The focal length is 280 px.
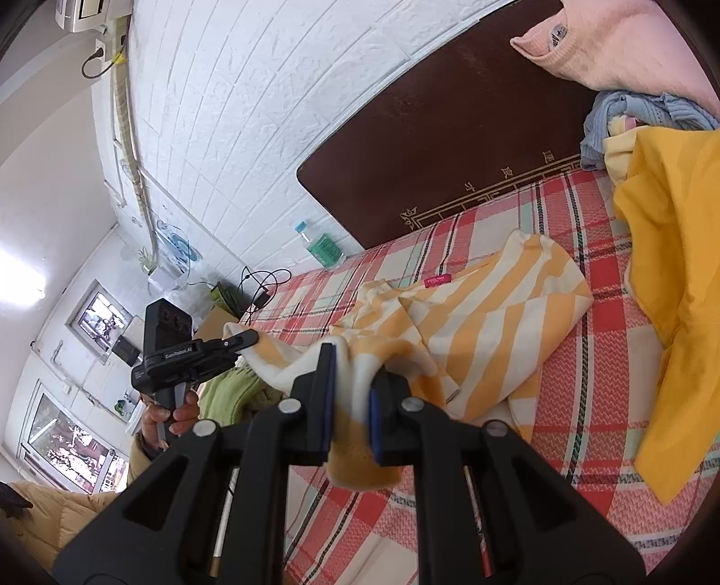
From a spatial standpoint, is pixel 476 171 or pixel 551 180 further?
pixel 476 171

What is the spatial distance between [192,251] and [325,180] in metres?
1.140

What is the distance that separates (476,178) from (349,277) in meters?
0.338

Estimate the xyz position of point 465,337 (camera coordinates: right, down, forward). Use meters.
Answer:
(0.119, 0.055, 0.263)

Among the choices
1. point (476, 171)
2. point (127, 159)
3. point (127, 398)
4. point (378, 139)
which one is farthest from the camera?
point (127, 398)

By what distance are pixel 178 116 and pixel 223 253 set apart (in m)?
0.684

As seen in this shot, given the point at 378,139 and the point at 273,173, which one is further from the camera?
the point at 273,173

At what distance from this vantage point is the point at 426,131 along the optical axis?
370mm

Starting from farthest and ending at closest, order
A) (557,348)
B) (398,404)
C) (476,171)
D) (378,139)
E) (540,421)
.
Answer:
(378,139)
(476,171)
(557,348)
(540,421)
(398,404)

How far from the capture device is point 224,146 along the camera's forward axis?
617mm

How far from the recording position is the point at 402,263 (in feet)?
1.563

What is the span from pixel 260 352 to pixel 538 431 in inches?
11.13

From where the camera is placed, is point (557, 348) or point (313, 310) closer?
point (557, 348)

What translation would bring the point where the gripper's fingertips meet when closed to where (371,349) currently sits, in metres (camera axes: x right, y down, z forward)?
(0.008, -0.011, -0.022)

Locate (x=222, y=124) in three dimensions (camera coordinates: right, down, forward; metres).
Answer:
(-0.316, -0.396, 0.555)

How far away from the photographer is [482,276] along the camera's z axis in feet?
1.014

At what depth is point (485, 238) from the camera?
0.345m

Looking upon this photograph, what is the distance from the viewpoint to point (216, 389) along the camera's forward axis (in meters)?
0.572

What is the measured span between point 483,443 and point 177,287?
5.066ft

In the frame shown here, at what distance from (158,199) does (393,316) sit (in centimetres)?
129.7

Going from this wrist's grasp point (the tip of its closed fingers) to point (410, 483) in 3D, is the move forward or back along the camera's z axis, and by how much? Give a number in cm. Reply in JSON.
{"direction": "forward", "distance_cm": 6.8}

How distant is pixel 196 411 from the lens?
27.9cm

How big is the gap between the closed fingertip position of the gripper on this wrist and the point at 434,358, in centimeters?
16.3

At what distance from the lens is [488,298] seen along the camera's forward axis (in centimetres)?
28.2

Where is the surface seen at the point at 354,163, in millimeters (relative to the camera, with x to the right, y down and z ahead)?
(10, -227, 487)

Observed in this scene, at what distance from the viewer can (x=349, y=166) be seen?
0.498 m

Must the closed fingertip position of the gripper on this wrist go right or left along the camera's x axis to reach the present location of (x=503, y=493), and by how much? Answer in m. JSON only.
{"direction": "right", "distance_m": 0.036}
